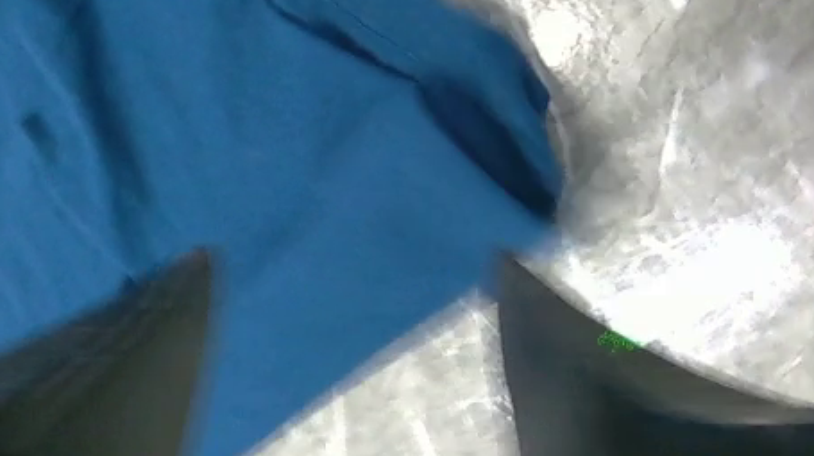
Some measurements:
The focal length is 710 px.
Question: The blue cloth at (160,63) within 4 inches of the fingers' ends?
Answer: No

